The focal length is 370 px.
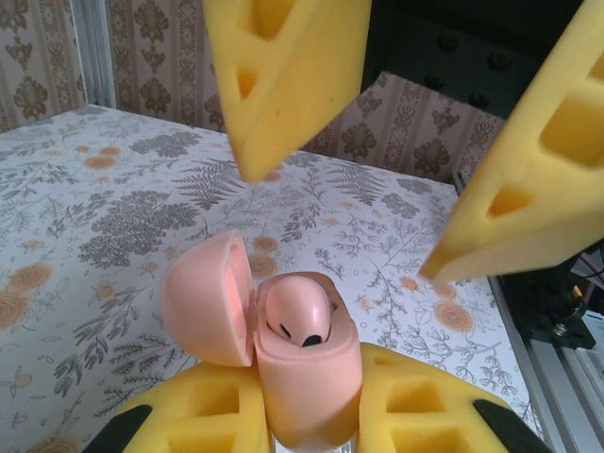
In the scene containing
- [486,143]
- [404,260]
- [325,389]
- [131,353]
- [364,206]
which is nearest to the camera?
[325,389]

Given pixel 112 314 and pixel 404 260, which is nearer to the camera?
pixel 112 314

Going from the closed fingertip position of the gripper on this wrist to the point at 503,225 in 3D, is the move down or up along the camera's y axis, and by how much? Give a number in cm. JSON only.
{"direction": "up", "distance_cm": 3.5}

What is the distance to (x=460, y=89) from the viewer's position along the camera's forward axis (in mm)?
121

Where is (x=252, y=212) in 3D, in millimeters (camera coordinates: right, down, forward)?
(-67, -18, 468)

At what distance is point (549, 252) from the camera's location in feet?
0.209

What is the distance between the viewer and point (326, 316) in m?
0.070

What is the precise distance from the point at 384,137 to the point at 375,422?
67.9 cm

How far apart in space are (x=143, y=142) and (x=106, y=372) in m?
0.435

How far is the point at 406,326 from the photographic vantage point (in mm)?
343

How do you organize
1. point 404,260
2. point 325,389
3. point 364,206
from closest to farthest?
point 325,389 < point 404,260 < point 364,206

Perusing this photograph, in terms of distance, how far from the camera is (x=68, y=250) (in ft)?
1.168

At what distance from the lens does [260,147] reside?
7.4cm

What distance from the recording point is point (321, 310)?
0.070 m

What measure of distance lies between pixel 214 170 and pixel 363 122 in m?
0.301

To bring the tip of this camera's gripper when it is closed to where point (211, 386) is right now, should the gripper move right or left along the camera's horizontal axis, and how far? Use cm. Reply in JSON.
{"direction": "left", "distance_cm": 2.0}

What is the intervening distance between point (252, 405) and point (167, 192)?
17.78 inches

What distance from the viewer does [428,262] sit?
0.061 metres

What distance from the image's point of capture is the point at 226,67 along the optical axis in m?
0.070

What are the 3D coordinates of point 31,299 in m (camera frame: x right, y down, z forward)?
(-0.226, 0.060, 0.300)

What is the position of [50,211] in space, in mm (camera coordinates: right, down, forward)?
(-282, -17, 402)

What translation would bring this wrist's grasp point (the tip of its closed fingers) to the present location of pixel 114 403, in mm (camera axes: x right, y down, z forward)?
(-128, 83, 148)

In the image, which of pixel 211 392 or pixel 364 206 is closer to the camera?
pixel 211 392

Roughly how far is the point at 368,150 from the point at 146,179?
41.0 centimetres

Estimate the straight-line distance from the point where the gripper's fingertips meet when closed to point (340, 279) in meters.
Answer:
0.295

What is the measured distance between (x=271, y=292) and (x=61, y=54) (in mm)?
800

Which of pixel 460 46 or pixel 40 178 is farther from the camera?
pixel 40 178
